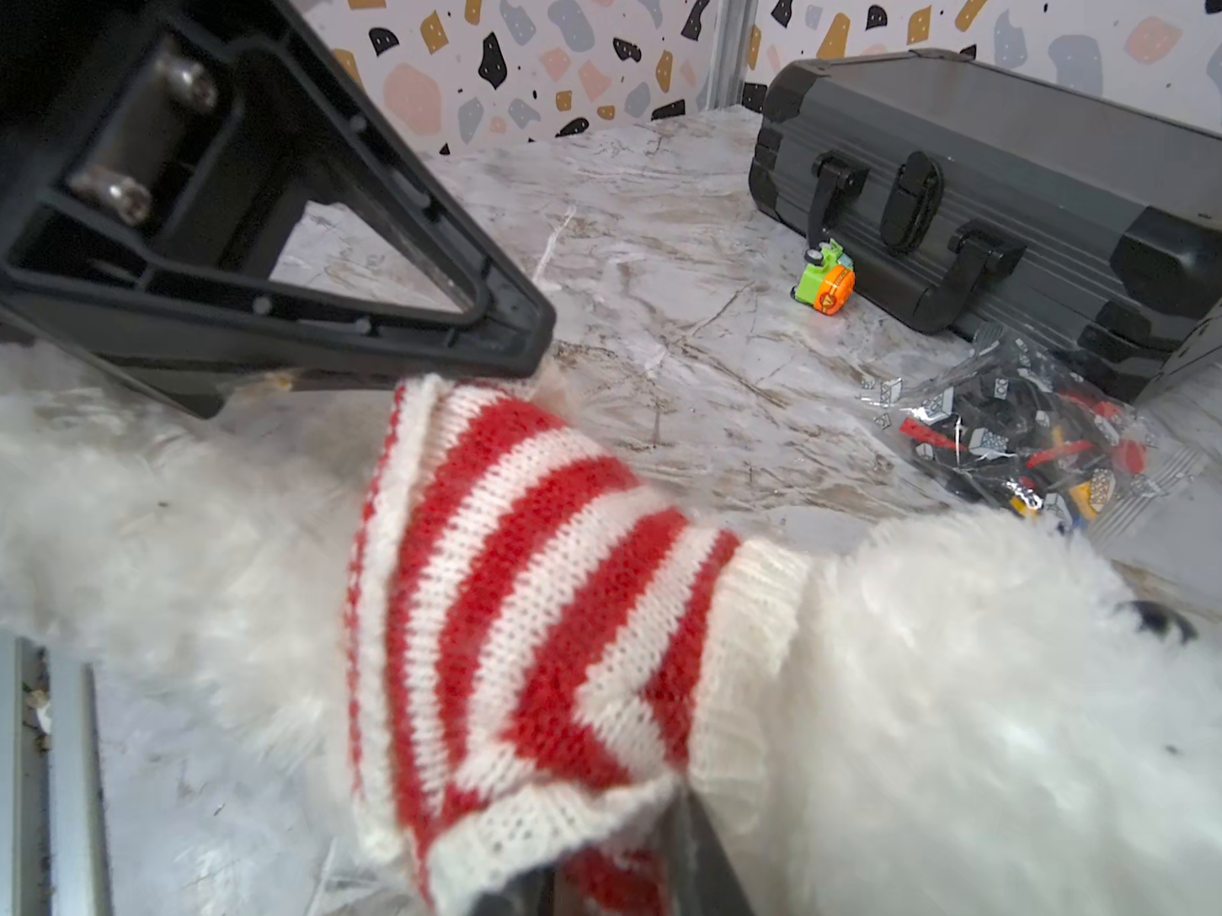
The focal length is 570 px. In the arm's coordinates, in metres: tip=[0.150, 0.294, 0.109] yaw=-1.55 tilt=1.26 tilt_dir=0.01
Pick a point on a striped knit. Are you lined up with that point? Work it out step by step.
Striped knit: pixel (550, 689)
Where the gripper would land if lowered straight down: (606, 823)
Error right in the image ≈ -0.009 m
Error up in the image ≈ 0.011 m
Image right, in the arm's axes = (cos(yaw), sin(yaw)) = (cos(-1.55), sin(-1.55)) = (0.021, -1.000)
Image up, in the arm's axes = (-sin(yaw), cos(yaw)) = (1.000, 0.021)
Move = error right × image right + error up × image up = -0.009 × (0.021, -1.000) + 0.011 × (1.000, 0.021) = (0.011, 0.009) m
Goal = tip + move = (0.150, 0.294) + (0.011, 0.009) = (0.161, 0.303) m
Distance to move = √(0.011² + 0.009²) = 0.014 m
Lined up (within 0.02 m)? 0.014 < 0.02, so yes
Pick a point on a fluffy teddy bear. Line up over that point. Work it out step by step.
Fluffy teddy bear: pixel (1190, 860)
Where the gripper would land if lowered straight down: (606, 823)
Error right in the image ≈ 0.085 m
Error up in the image ≈ -0.009 m
Image right, in the arm's axes = (cos(yaw), sin(yaw)) = (cos(-1.55), sin(-1.55)) = (0.021, -1.000)
Image up, in the arm's axes = (-sin(yaw), cos(yaw)) = (1.000, 0.021)
Move = error right × image right + error up × image up = 0.085 × (0.021, -1.000) + (-0.009) × (1.000, 0.021) = (-0.007, -0.085) m
Goal = tip + move = (0.150, 0.294) + (-0.007, -0.085) = (0.143, 0.209) m
Distance to move = √((-0.007)² + (-0.085)²) = 0.085 m
Lined up before moving (within 0.02 m)? 0.085 ≥ 0.02, so no
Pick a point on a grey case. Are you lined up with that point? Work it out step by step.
Grey case: pixel (1021, 205)
Where the gripper would land if lowered straight down: (606, 823)
Error right in the image ≈ 0.238 m
Error up in the image ≈ 0.305 m
Image right, in the arm's axes = (cos(yaw), sin(yaw)) = (cos(-1.55), sin(-1.55)) = (0.021, -1.000)
Image up, in the arm's axes = (-sin(yaw), cos(yaw)) = (1.000, 0.021)
Move = error right × image right + error up × image up = 0.238 × (0.021, -1.000) + 0.305 × (1.000, 0.021) = (0.310, -0.232) m
Goal = tip + move = (0.150, 0.294) + (0.310, -0.232) = (0.460, 0.062) m
Distance to move = √(0.310² + (-0.232)²) = 0.387 m
Lined up (within 0.02 m)? 0.387 ≥ 0.02, so no
